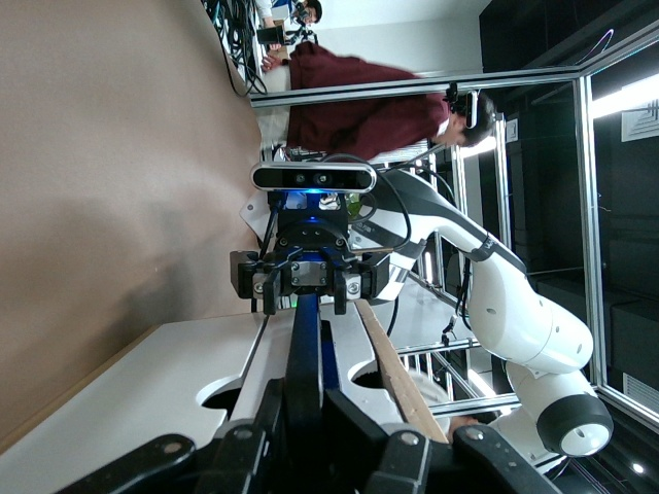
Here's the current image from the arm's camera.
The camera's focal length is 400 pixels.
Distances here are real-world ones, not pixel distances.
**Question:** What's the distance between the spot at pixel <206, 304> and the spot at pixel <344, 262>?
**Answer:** About 0.328 m, straight-line.

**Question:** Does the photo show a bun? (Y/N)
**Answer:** N

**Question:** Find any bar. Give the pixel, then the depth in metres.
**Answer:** <306, 345>, 0.172 m

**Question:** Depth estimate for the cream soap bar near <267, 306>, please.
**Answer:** This image doesn't seem to have a cream soap bar in it.

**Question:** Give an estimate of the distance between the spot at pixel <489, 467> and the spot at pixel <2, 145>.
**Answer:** Around 0.280 m, point to point.

